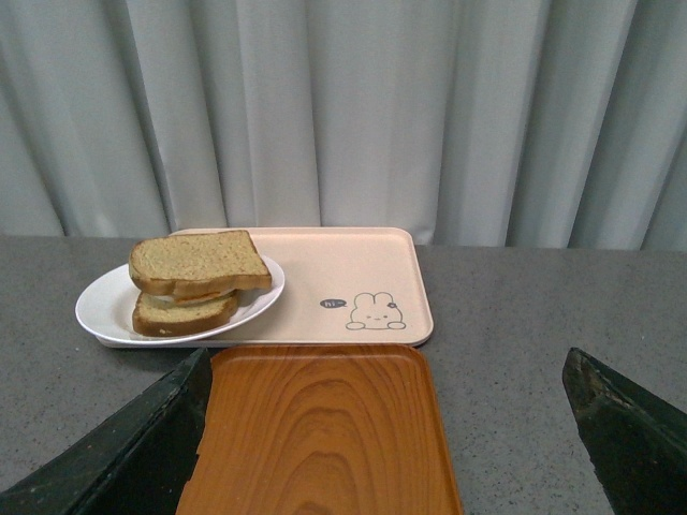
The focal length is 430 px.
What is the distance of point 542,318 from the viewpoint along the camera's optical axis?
1.645 feet

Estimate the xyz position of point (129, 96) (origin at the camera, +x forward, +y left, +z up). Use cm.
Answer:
(58.0, 29.4, 22.8)

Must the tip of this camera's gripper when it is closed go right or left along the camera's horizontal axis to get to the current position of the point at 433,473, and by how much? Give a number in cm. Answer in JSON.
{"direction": "right", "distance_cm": 6.2}

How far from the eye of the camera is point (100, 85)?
55.8 cm

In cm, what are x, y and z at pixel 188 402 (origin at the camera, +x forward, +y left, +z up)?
(8.6, 3.1, -2.8)

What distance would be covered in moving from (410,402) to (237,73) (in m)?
0.459

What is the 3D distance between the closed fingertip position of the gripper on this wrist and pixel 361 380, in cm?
33.1

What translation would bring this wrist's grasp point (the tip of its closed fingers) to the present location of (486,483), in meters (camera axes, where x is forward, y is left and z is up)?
(0.228, -0.103, -0.149)

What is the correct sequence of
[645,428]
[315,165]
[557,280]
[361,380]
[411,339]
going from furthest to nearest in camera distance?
[315,165], [557,280], [411,339], [361,380], [645,428]

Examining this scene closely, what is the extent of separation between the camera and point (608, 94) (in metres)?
0.542

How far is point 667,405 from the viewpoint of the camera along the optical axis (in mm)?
79

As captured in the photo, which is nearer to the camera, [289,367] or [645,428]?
[645,428]

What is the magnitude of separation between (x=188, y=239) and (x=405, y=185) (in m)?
0.312

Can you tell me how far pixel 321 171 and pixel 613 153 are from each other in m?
0.421

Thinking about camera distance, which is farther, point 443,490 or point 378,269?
point 378,269

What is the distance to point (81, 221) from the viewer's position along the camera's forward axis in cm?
68.9

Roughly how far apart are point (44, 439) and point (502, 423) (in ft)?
1.318

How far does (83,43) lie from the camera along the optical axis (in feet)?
1.741

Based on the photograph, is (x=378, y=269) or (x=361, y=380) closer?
(x=361, y=380)

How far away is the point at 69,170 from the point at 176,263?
31.5cm

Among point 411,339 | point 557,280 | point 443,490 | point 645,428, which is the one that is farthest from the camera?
point 557,280

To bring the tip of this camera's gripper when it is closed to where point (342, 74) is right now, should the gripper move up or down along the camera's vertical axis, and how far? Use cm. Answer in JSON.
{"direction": "up", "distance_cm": 26.7}

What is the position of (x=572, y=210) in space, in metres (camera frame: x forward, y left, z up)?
(0.631, -0.340, 0.077)

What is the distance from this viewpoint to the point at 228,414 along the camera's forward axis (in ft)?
1.266

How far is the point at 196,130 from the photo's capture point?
584 mm

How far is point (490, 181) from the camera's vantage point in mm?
619

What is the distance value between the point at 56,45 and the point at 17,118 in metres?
0.146
